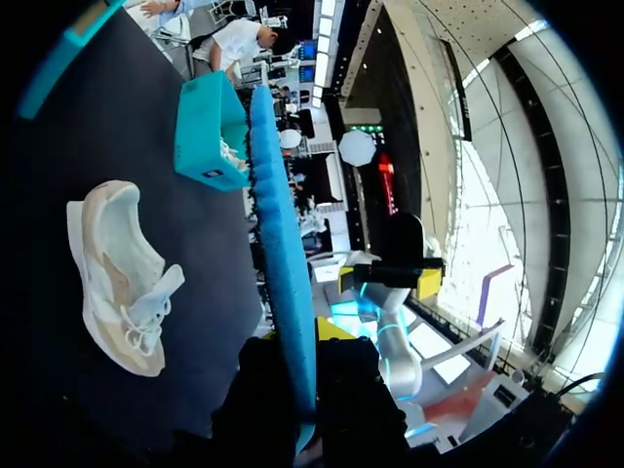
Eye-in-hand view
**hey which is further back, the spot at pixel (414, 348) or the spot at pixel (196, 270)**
The spot at pixel (414, 348) sits farther back.

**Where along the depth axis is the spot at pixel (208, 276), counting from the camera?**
Its depth is about 56.1 cm.

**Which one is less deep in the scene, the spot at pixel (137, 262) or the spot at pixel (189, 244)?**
The spot at pixel (137, 262) is in front.

